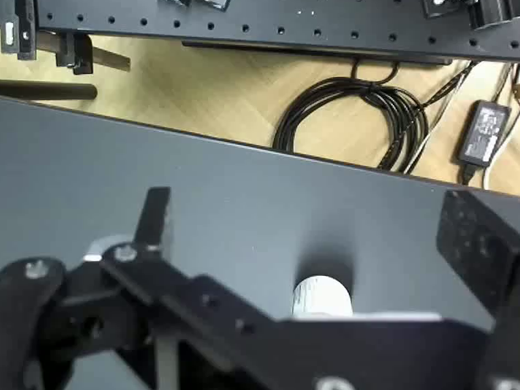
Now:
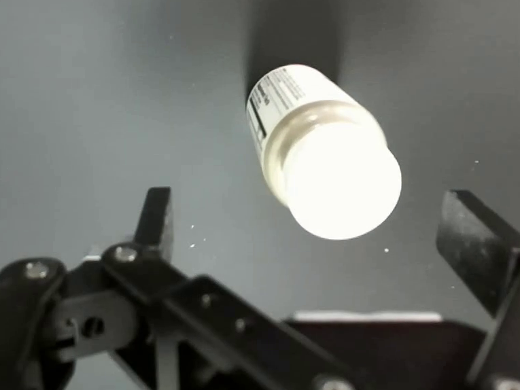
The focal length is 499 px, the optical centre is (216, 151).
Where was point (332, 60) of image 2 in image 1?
[349, 276]
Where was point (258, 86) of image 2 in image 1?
[300, 286]
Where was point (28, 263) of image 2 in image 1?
on the gripper
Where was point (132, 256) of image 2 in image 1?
on the gripper
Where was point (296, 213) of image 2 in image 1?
hidden
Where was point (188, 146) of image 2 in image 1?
hidden
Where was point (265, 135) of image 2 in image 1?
hidden
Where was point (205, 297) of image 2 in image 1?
on the gripper
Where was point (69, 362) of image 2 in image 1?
on the gripper
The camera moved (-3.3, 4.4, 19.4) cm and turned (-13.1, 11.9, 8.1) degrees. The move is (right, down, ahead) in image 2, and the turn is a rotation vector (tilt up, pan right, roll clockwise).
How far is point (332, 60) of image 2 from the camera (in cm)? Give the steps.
Match in image 1: (349, 276)
Lens distortion: small
Corrected for the turn = (349, 276) rotated by (13.1, -11.9, -8.1) degrees = (248, 146)
Parallax in y = 146 - 60 = 86 px
Pixels from centre = 146 - 151 = -5 px
Depth = (focal length * move down - pixels from centre * move ahead) / parallax = (499 * 4.4 - (-5) * 19.4) / 86 = (2195.6 - (-97)) / 86 = 2292.6 / 86 = 26.7 cm
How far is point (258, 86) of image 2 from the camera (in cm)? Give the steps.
Match in image 1: (300, 286)
Lens distortion: small
Corrected for the turn = (300, 286) rotated by (13.1, -11.9, -8.1) degrees = (204, 162)
Parallax in y = 162 - 86 = 76 px
Pixels from centre = 162 - 151 = 11 px
Depth = (focal length * move down - pixels from centre * move ahead) / parallax = (499 * 4.4 - 11 * 19.4) / 76 = (2195.6 - 213.4) / 76 = 1982.2 / 76 = 26.1 cm
